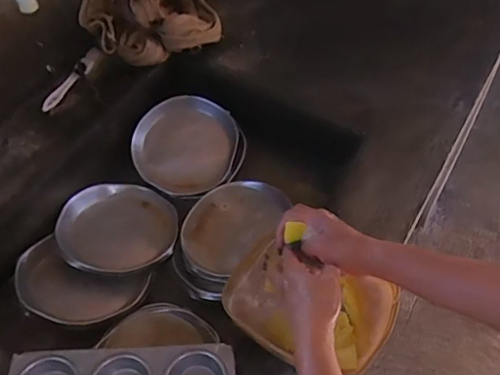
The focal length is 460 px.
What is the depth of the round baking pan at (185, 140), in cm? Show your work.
Opposite edges: (130, 144), (239, 144)
Actual size: about 20.8 cm
Apparent size = 239 - 130 = 109 px
Distance from the camera = focal length * actual size / apparent size = 460 * 20.8 / 109 = 87.8 cm
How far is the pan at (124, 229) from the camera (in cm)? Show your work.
Opposite edges: (54, 229), (178, 228)
Actual size: about 21.7 cm
Apparent size = sqrt((178 - 54)^2 + (229 - 228)^2) = 124 px
Distance from the camera = focal length * actual size / apparent size = 460 * 21.7 / 124 = 80.5 cm
